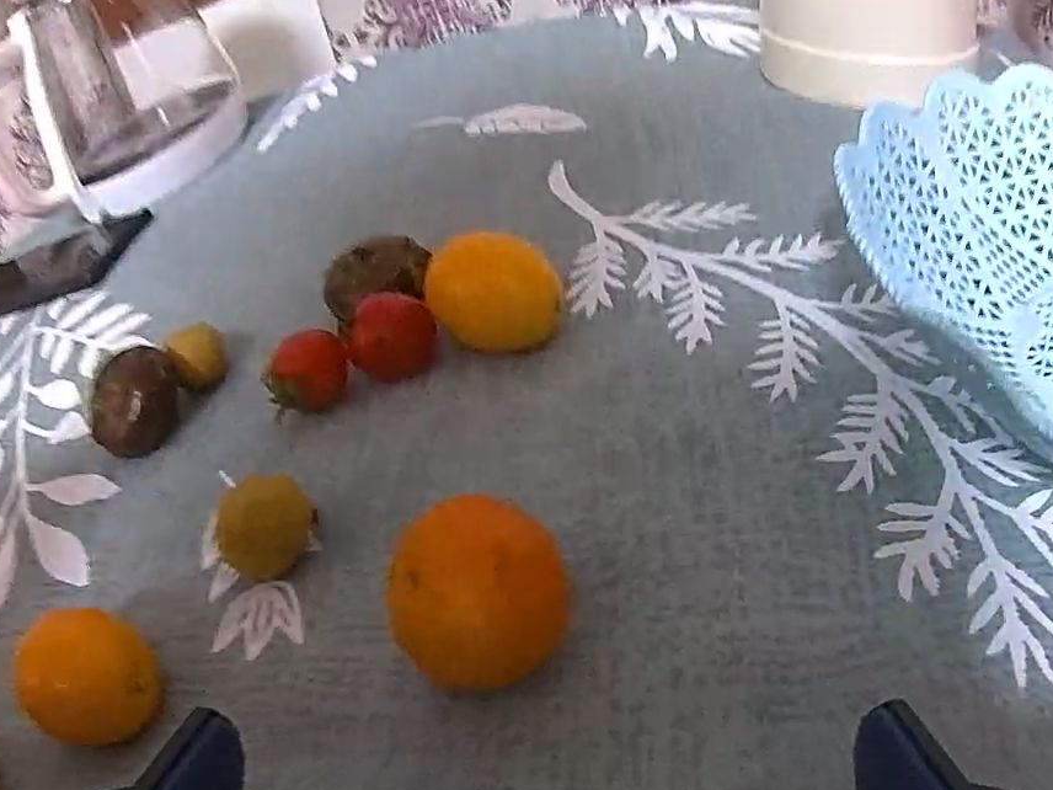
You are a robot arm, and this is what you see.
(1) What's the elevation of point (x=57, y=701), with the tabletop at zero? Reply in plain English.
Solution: Its height is 21mm.
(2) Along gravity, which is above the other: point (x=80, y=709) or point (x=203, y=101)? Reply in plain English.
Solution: Point (x=203, y=101) is higher.
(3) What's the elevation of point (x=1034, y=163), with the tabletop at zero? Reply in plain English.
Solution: It's 31mm up.
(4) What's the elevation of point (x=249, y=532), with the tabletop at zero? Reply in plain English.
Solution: It's 16mm up.
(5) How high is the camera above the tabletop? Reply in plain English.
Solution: The camera is at 140mm.
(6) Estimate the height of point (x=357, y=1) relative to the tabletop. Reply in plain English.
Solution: It's 66mm up.
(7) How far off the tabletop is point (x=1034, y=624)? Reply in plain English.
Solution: Its height is 0mm.
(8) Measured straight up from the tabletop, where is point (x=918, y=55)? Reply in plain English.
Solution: Its height is 31mm.
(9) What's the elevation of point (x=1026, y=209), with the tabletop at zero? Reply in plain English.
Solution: It's 18mm up.
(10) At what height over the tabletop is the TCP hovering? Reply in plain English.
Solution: The tips are 22mm up.
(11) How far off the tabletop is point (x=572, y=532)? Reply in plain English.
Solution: Its height is 0mm.
